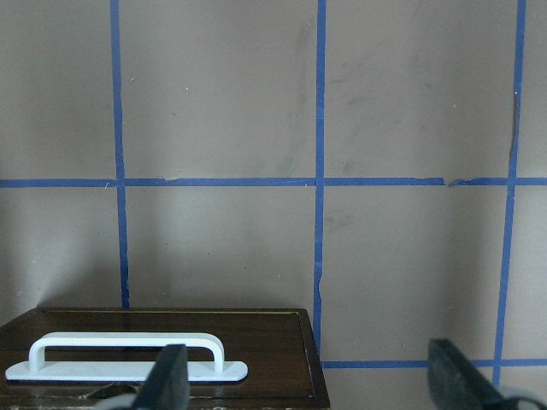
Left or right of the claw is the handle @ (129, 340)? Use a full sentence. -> In the photo, the handle @ (129, 340) is found to the left of the gripper.
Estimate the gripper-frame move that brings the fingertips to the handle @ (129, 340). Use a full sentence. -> In the end effector's own frame, reaching the handle @ (129, 340) takes a move of 14.2 cm left, 7.9 cm down and 18.5 cm forward.
